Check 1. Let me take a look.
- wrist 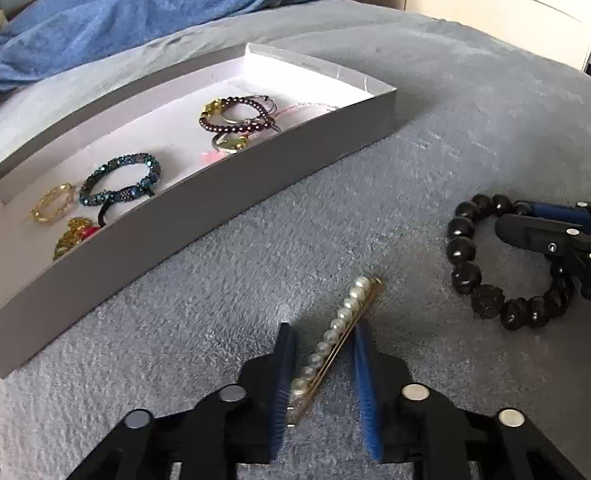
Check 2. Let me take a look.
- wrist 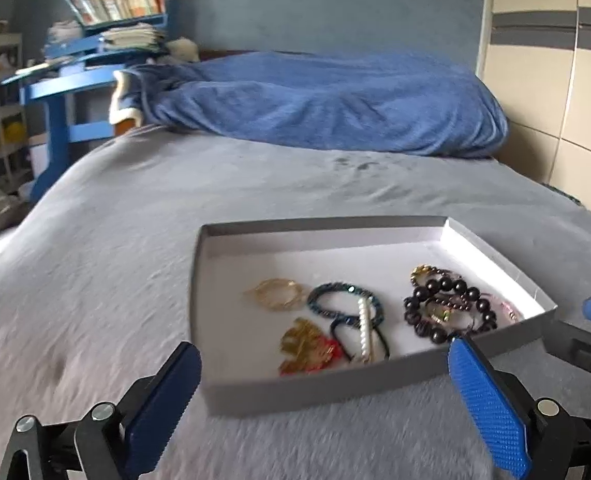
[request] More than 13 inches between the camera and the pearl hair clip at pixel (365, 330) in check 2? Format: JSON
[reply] {"answer": false}
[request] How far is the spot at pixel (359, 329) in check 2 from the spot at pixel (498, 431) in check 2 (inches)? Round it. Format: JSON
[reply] {"answer_in": 7}
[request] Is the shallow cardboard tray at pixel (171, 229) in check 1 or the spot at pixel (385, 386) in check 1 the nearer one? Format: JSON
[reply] {"answer": "spot at pixel (385, 386) in check 1"}
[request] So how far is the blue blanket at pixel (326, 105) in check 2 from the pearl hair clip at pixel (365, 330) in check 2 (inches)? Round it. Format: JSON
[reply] {"answer_in": 35}
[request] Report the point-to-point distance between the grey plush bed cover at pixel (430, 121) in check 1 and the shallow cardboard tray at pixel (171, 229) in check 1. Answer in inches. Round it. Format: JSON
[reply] {"answer_in": 8}
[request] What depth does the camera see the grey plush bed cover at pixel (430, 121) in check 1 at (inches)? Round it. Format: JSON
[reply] {"answer_in": 9}
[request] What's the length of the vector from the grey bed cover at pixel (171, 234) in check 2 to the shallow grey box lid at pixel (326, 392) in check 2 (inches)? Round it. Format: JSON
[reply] {"answer_in": 11}
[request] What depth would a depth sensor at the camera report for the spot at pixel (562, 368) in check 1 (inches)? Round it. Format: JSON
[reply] {"answer_in": 4}
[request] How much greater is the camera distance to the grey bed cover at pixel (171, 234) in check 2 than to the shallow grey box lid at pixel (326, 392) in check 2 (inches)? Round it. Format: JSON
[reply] {"answer_in": 8}
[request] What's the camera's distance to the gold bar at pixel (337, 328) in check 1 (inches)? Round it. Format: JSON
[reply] {"answer_in": 4}
